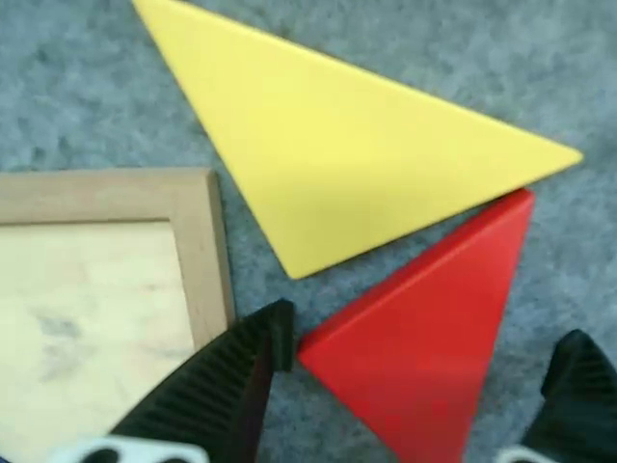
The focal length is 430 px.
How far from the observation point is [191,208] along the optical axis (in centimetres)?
9.6

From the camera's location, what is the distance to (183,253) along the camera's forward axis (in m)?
0.100

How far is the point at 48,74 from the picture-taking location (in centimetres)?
9.6

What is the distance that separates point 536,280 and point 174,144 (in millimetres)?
95

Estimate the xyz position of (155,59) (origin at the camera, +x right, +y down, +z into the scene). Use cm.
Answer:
(-3.5, -3.7, 9.4)

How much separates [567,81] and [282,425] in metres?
0.118

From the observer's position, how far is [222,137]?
9.2 cm

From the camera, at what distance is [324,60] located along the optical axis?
3.38 inches

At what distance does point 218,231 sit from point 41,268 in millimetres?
49

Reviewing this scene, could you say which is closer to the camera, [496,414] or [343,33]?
[343,33]

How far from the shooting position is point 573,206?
0.342 feet

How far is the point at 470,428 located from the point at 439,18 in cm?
11.2

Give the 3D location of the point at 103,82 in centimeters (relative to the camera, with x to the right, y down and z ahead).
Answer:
(-4.8, -3.3, 9.6)

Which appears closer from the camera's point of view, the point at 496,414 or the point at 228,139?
the point at 228,139

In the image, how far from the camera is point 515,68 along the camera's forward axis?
93 millimetres

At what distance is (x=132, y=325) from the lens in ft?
0.386

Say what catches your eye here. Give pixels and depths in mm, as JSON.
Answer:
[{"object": "red triangle", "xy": [424, 358], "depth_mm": 108}, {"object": "yellow triangle", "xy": [347, 145], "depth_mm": 92}]

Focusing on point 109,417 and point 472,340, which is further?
point 109,417
